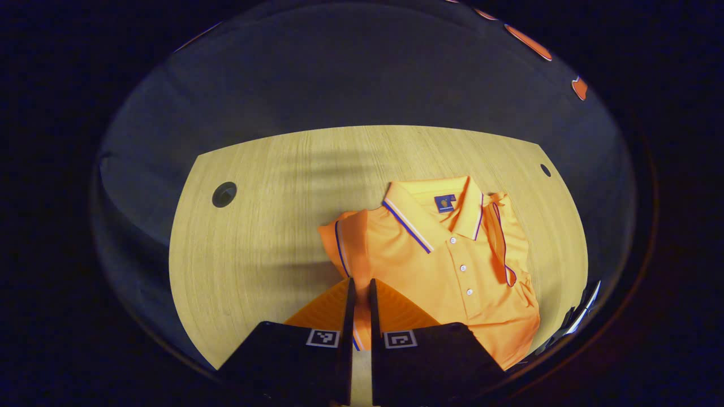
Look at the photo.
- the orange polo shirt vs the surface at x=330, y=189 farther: surface at x=330, y=189
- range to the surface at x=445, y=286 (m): 0.206
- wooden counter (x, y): x=254, y=249
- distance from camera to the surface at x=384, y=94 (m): 0.272
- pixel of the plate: can't see any plate
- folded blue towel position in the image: folded blue towel not found
